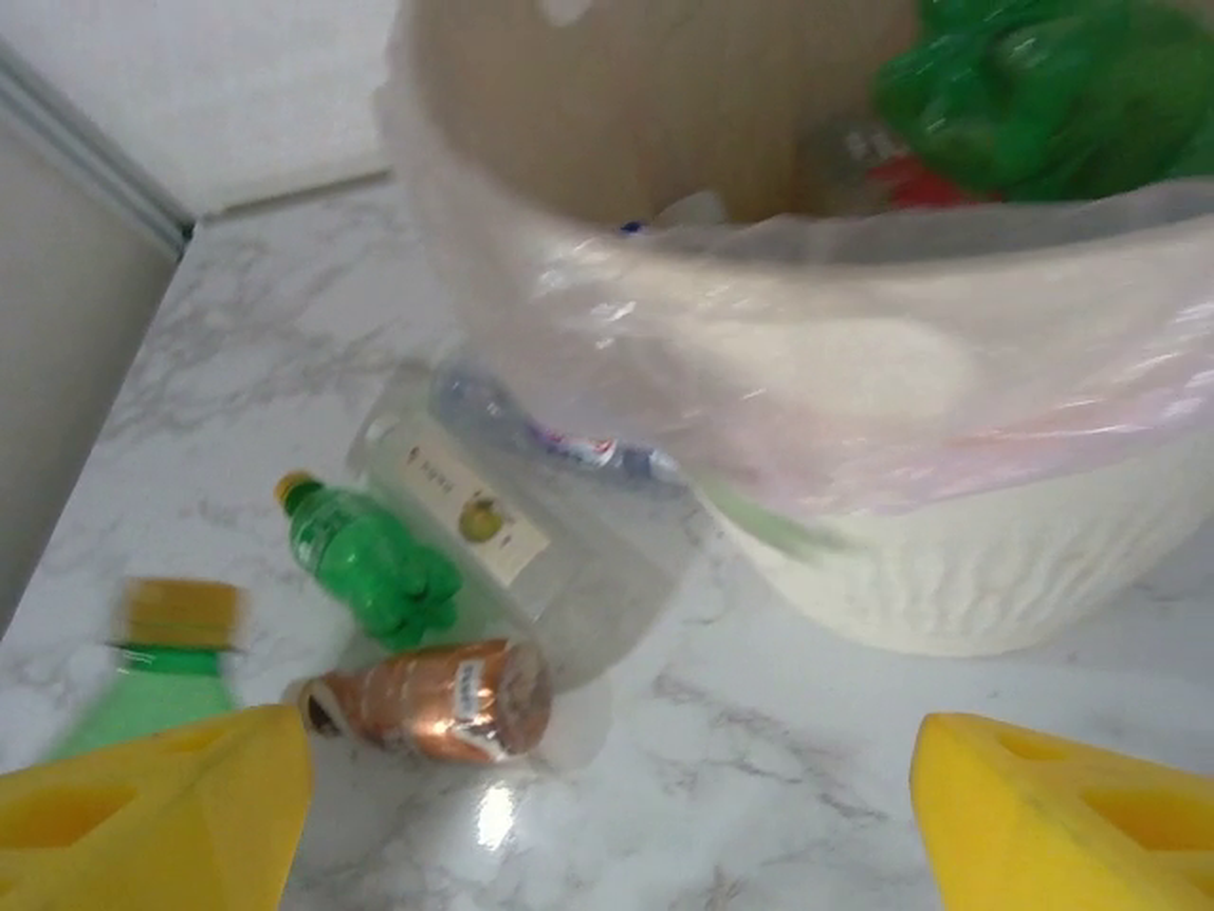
**Left or right: in which direction does the bin at (987, 515) need to move to be horizontally centred, with the camera kept still?
A. left
B. right**
A. left

**The copper bottle at (427, 701) is where the bin at (987, 515) needs to go. Does it have to move closer to the camera or farther from the camera?
A. farther
B. closer**
A. farther

**The green bottle at (370, 558) is where the bin at (987, 515) has to end up. Which way does it move, left or right?
A. right
B. left**
B. left

**To get to the copper bottle at (427, 701) in this view, which way must the bin at (987, 515) slide, left or right?
A. right
B. left**
B. left

**Is the width of the green bottle at (370, 558) small enough for fingers that open to 13 cm?
A. Yes
B. No**
A. Yes

**vertically in the picture, does the copper bottle at (427, 701) go down or up to reach the bin at (987, 515)?
A. down
B. up**
B. up

**For reaching the green bottle at (370, 558), does the copper bottle at (427, 701) go up or down in the picture?
A. up
B. down**
A. up

